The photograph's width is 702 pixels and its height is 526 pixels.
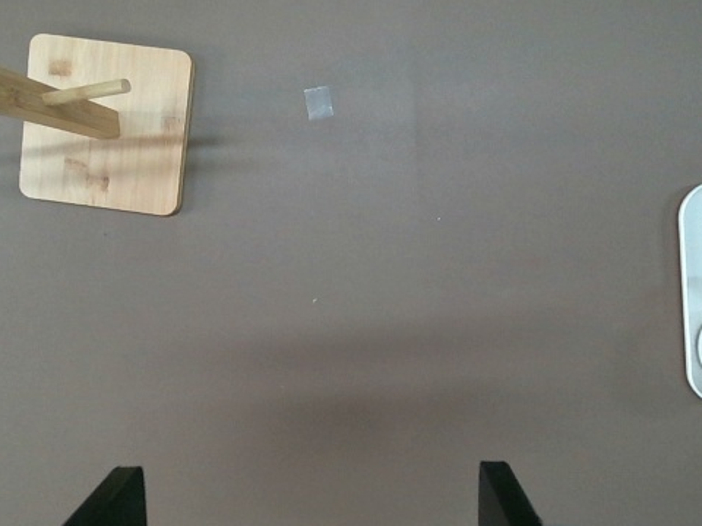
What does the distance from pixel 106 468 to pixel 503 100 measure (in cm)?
54.9

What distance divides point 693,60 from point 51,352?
27.38 inches

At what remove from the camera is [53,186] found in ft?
1.837

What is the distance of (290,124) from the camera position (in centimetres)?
55.2

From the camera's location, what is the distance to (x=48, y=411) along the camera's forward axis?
58.5 cm

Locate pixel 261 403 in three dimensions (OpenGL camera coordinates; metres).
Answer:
(-0.091, -0.143, -0.576)

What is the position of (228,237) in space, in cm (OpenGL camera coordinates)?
(-12.1, 2.5, -56.3)

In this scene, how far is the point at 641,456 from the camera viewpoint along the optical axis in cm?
56.4

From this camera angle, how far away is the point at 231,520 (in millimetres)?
588

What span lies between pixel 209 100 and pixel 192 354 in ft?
0.833

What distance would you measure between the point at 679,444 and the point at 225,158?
0.534 metres

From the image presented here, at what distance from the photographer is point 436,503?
0.577m

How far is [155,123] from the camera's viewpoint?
1.811 feet

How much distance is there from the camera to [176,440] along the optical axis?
0.582 m

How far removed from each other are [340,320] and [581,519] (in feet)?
1.045

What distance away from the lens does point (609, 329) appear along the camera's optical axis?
0.555 meters

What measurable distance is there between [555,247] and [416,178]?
151mm

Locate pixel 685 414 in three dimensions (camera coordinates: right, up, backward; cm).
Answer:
(33.3, -15.1, -55.9)
